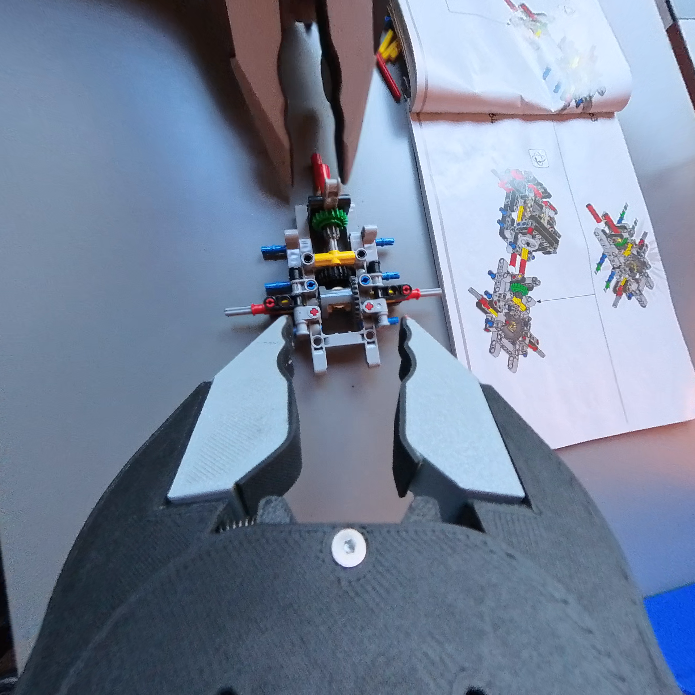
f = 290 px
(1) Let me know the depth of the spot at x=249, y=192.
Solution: around 0.20 m
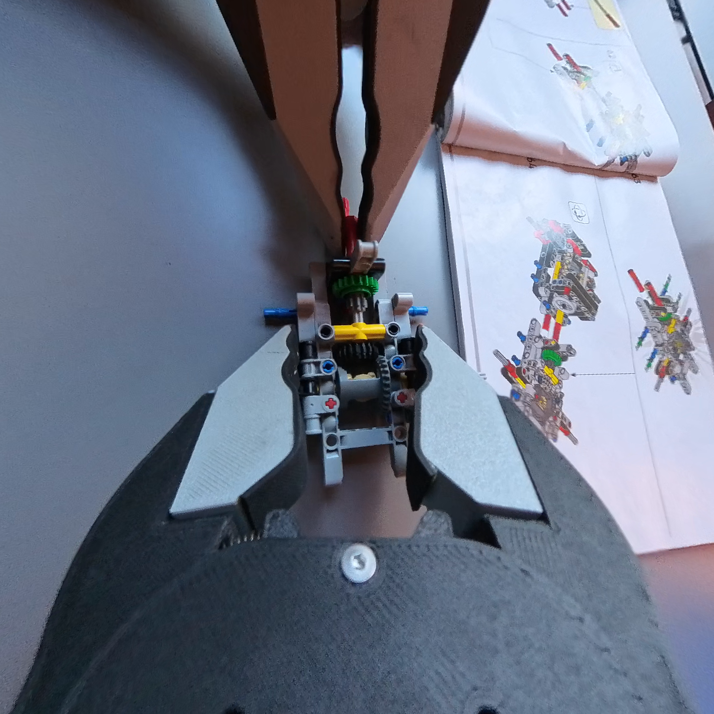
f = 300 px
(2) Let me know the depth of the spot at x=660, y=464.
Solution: around 0.19 m
